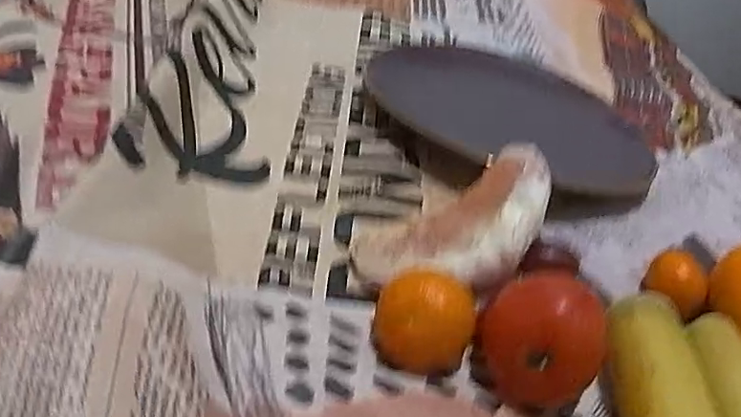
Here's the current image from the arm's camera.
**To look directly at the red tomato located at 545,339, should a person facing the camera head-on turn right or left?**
Left.

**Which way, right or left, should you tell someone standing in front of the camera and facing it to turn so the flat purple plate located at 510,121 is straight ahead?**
Left.

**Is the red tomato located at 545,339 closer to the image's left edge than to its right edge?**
No.

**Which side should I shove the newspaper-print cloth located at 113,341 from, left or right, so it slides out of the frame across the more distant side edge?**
Left.

